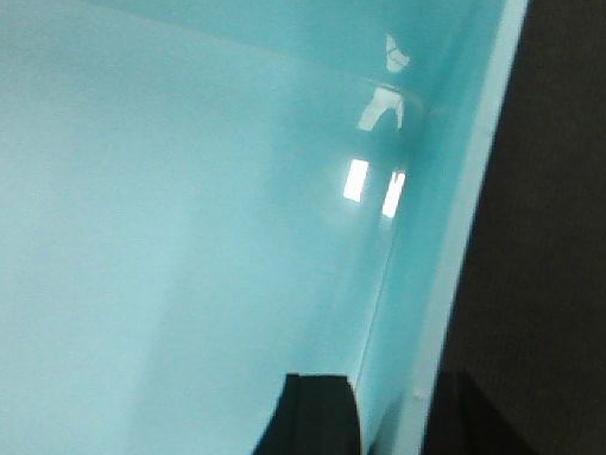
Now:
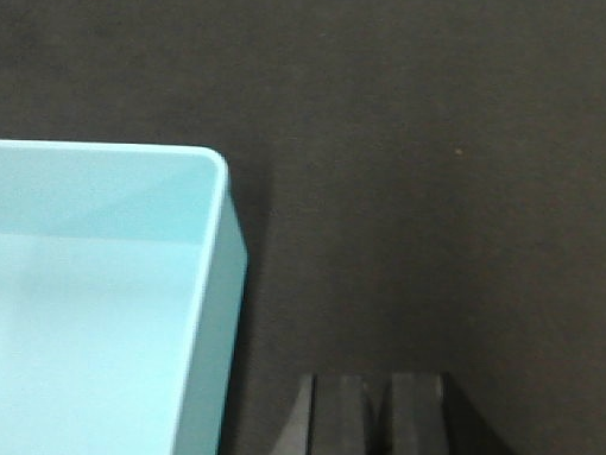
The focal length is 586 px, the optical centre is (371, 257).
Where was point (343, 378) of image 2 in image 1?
on the gripper
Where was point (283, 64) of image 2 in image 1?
out of view
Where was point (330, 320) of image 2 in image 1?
[532, 283]
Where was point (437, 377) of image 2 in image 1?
on the gripper
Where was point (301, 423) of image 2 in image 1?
on the gripper
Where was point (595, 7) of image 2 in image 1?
out of view
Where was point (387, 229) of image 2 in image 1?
out of view
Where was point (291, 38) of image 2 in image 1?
out of view
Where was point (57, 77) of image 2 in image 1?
out of view
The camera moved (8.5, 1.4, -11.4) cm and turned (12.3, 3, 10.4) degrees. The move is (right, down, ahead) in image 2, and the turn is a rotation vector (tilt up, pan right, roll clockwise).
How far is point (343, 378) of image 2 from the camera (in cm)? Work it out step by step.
Same point in image 1: it moves with the camera, so can't triangulate
Depth by eye ≈ 10.8 cm
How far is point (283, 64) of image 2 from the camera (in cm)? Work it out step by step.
Same point in image 1: out of view, so can't triangulate
Depth by eye ≈ 41.9 cm
